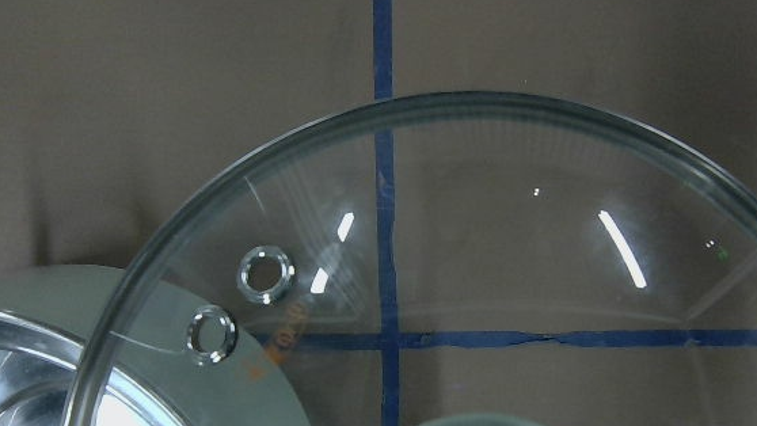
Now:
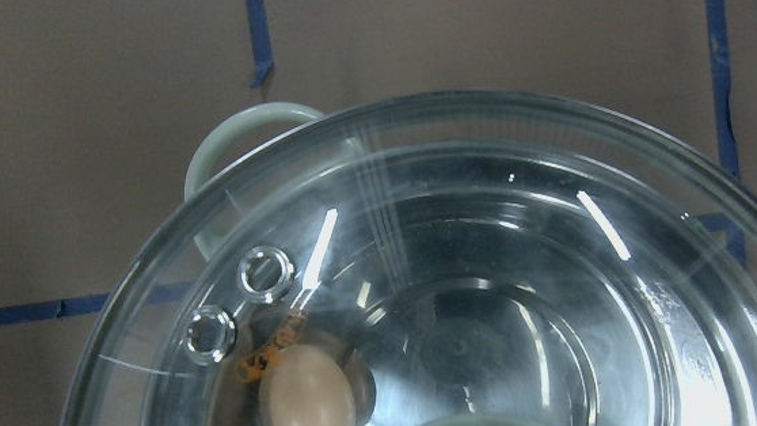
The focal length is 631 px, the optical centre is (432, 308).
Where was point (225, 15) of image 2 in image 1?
out of view
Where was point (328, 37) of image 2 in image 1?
[13, 126]
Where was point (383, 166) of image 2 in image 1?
out of view
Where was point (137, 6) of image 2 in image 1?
out of view
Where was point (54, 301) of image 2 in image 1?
out of view
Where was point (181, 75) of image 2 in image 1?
out of view
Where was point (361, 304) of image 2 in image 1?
out of view
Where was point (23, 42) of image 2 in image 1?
out of view
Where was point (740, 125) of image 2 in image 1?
[396, 257]
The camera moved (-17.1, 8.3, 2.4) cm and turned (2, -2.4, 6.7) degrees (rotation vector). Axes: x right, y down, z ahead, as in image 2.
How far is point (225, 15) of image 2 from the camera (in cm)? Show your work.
Same point in image 1: out of view, so can't triangulate
Depth by eye ≈ 33.5 cm
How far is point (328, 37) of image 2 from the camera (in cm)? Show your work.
Same point in image 1: (13, 126)
Lens distortion: small
Without the rotation = (13, 126) rotated by (-2, 2.4, -6.7) degrees = (37, 201)
Disparity in x = 37 − 328 = -291 px
Pixels from centre = 37 − 432 = -395 px
Depth = (focal length × move right − pixels from centre × move ahead) ÷ disparity = (631 × (-17.1) − (-395) × 2.4) ÷ (-291) = (-10790.1 − (-948)) ÷ (-291) = -9842.1 ÷ (-291) = 33.8 cm
